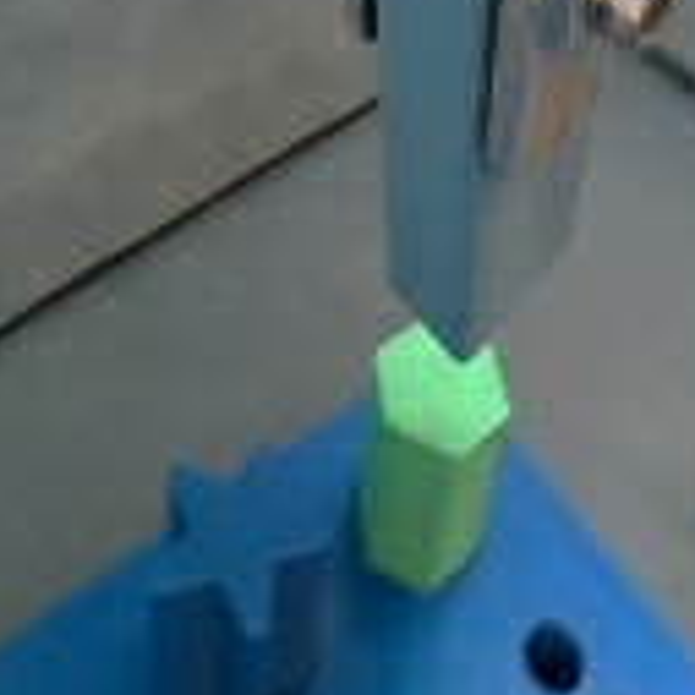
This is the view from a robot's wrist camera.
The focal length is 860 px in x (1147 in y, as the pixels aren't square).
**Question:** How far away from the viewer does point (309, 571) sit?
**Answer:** Its depth is about 22.2 centimetres.

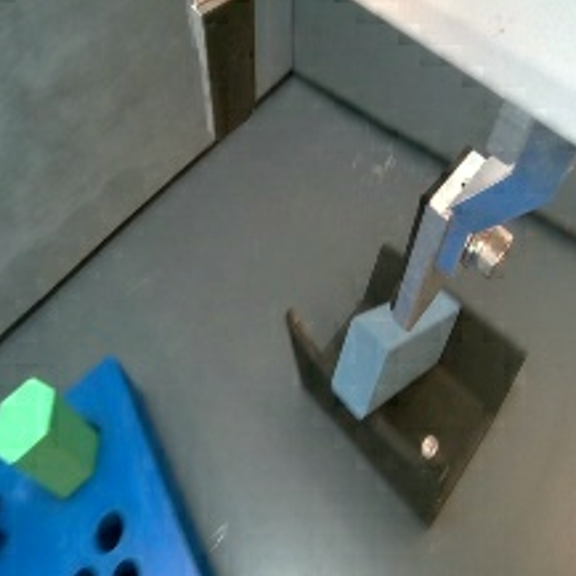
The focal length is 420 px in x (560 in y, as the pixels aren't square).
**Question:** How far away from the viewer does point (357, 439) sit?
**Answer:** Its depth is about 28.9 centimetres.

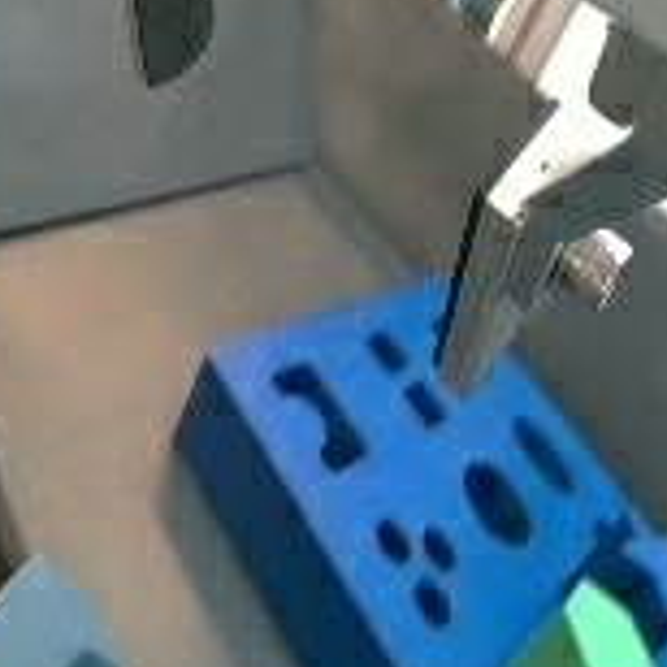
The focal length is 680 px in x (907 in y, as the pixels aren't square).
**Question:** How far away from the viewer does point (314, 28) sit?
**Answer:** Its depth is about 61.1 centimetres.

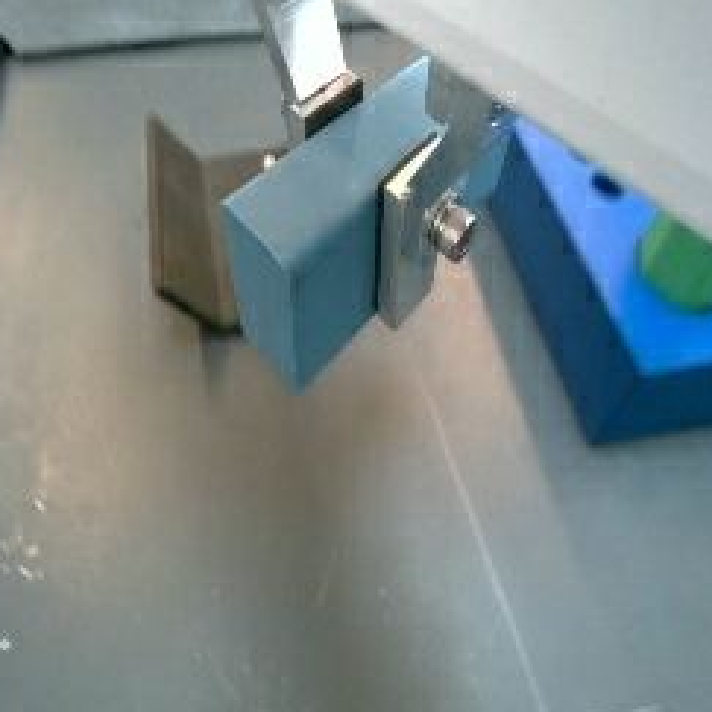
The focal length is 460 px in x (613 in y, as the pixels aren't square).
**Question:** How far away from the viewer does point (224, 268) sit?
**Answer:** Its depth is about 26.9 centimetres.

